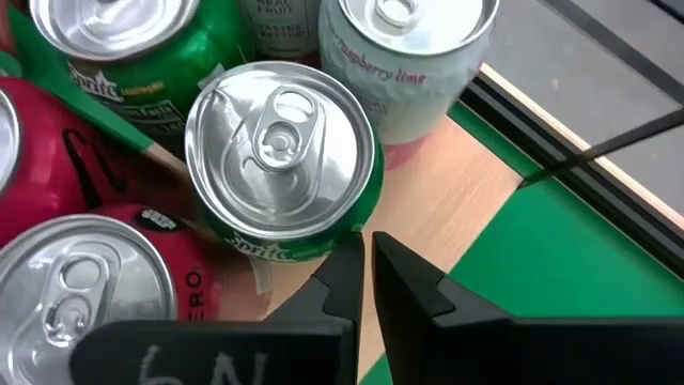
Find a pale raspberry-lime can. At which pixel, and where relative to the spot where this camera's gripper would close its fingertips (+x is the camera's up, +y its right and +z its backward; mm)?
(412,64), offset (60, 13, -4)

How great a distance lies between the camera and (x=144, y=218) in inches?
4.14

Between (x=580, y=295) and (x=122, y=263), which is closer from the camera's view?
(x=122, y=263)

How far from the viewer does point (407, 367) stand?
7.3 centimetres

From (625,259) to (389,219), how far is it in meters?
0.20

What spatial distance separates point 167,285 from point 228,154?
41 mm

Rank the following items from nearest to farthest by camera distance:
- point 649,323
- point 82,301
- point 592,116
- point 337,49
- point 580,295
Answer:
point 649,323
point 82,301
point 337,49
point 580,295
point 592,116

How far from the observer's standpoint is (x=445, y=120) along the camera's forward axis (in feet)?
0.77

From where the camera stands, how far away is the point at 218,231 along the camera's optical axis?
110 millimetres

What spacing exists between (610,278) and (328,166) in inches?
10.69

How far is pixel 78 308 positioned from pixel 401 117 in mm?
122

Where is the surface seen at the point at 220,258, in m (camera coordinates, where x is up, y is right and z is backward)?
(-0.023, -0.041, -0.121)

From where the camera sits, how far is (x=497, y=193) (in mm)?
225

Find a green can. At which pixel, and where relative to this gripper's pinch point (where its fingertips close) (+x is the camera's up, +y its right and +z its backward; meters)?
[284,160], offset (0.028, -0.027, 0.003)

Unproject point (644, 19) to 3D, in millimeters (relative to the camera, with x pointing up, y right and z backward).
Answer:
(632, 1130, -1274)

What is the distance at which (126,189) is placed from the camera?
139 mm

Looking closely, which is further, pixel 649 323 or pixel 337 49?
pixel 337 49

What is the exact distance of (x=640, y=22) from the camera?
4.163ft

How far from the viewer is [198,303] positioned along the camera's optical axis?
10.0 cm
